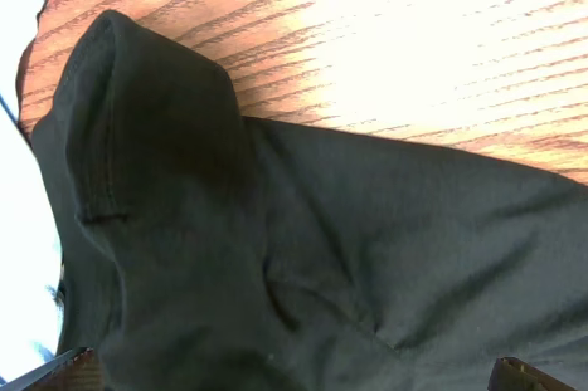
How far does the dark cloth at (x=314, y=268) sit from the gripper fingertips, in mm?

125 mm

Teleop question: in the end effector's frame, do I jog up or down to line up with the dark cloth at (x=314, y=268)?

down

